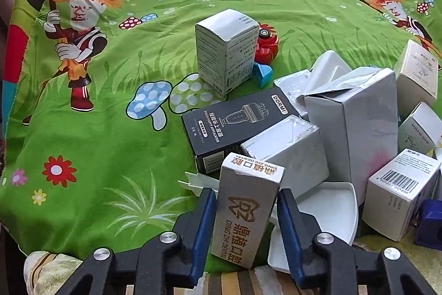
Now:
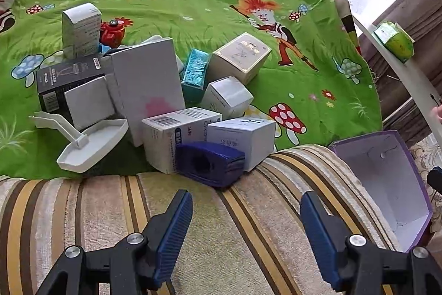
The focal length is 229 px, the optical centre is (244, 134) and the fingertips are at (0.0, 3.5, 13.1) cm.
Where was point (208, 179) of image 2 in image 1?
out of view
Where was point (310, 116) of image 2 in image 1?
out of view
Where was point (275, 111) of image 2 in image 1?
out of view
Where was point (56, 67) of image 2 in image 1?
[215, 111]
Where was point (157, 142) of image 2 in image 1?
[395, 210]
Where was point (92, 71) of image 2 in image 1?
[276, 118]
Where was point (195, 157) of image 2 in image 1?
out of view
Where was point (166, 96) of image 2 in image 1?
[385, 143]
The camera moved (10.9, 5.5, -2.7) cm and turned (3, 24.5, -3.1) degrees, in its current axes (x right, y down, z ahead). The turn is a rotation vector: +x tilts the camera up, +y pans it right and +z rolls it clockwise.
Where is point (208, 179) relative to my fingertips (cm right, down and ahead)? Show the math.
Match in image 1: out of view, so can't triangulate
Depth by eye ≈ 16.8 cm
Right of the camera = (x − centre x) × depth ÷ focal length = (208 − 244) × 16.8 ÷ 229 = -2.6 cm
Down from the camera = (y − centre y) × depth ÷ focal length = (179 − 134) × 16.8 ÷ 229 = 3.3 cm
Offset = (right, down, depth) − fingertips = (-2.6, 3.3, 16.8) − (0.0, 3.5, 13.1) = (-2.6, -0.2, 3.7) cm
Between the fingers? no
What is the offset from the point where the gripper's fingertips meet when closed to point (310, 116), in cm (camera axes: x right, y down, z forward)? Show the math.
Match in image 1: out of view, so can't triangulate
Depth by eye ≈ 36.2 cm
Right of the camera ≈ 10.7 cm
Down from the camera ≈ -2.8 cm
Offset = (right, down, depth) − fingertips = (10.7, -2.8, 36.2) − (0.0, 3.5, 13.1) = (10.7, -6.3, 23.1) cm
Between the fingers? no
